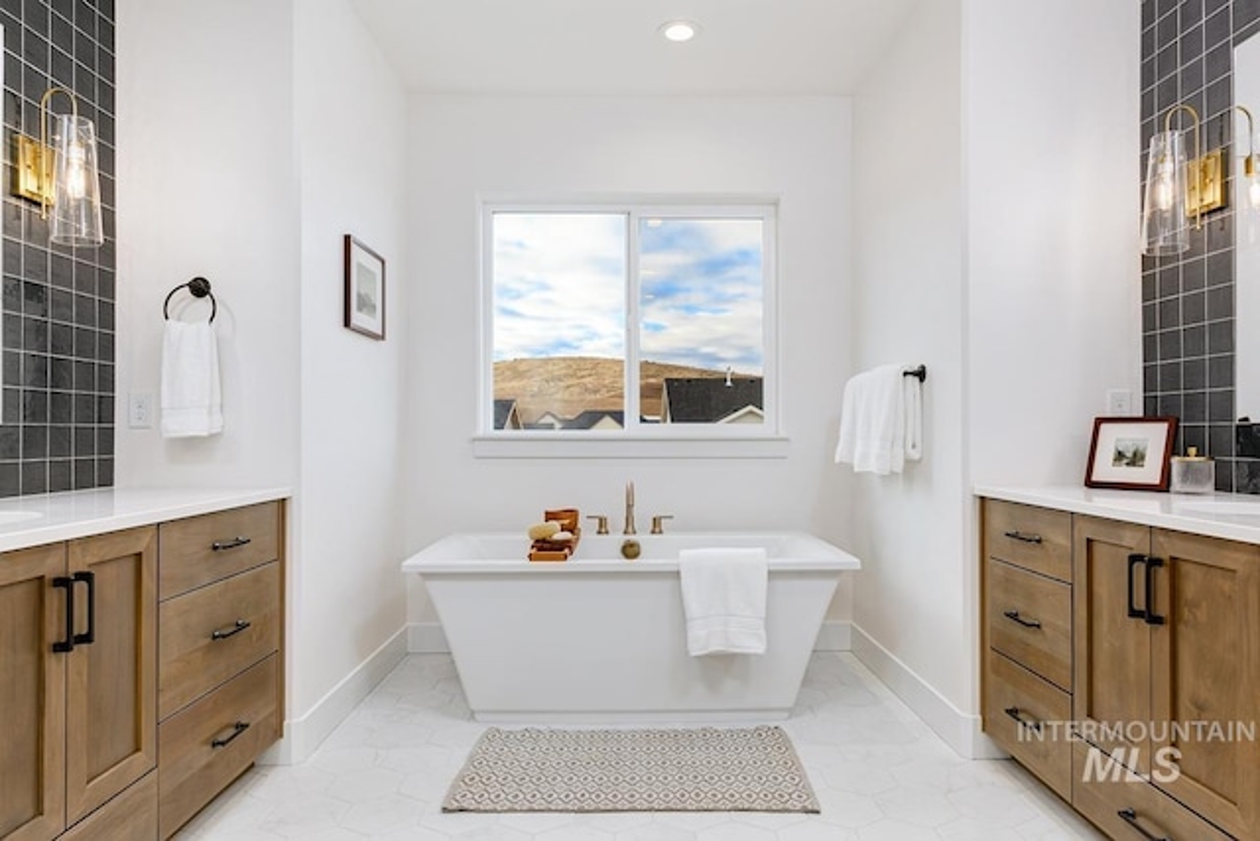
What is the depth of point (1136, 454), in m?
2.336
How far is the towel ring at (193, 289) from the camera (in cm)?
241.7
